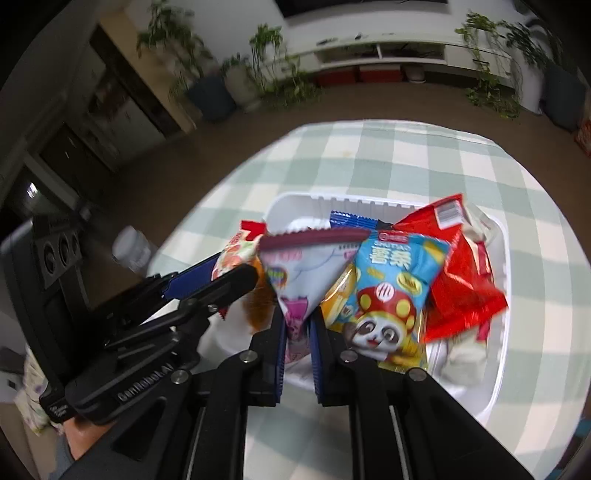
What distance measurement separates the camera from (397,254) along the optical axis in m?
0.15

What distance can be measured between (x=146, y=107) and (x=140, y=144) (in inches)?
36.78

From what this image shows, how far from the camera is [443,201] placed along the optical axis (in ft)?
0.52

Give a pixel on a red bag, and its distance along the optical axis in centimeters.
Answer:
[458,280], 12.9 centimeters

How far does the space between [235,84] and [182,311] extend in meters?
2.26

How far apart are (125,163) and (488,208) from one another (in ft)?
17.12

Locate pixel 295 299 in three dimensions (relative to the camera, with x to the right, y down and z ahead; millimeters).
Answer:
(-1, 20, 101)

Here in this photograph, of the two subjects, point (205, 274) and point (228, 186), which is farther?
point (228, 186)

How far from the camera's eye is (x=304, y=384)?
170 mm

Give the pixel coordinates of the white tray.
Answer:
[495,387]

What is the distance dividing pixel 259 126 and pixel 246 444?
6.192 feet

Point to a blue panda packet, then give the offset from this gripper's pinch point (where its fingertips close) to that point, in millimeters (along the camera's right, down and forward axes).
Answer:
(388, 291), offset (58, -13, 7)

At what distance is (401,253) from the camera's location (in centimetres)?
14.7

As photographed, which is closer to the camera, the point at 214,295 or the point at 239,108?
the point at 214,295

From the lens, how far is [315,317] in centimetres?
10.1

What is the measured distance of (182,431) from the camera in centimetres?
4.4

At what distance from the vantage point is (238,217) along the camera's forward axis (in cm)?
34.1

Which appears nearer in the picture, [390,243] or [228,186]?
[390,243]

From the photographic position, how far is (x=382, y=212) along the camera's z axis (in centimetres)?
22.9

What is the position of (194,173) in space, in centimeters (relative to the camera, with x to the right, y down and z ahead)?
(-83.1, -67.0, 162.1)
